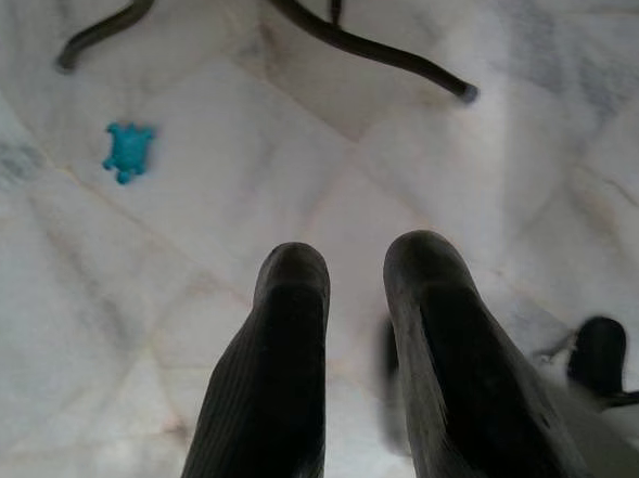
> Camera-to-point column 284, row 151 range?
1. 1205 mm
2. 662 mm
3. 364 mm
2.
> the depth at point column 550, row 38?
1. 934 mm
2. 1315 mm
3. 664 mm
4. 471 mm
3.
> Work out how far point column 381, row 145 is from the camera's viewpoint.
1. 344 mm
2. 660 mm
2.
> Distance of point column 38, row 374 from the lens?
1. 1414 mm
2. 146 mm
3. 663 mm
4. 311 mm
3.
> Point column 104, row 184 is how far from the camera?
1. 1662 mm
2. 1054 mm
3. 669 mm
3.
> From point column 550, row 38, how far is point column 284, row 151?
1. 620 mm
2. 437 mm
2.
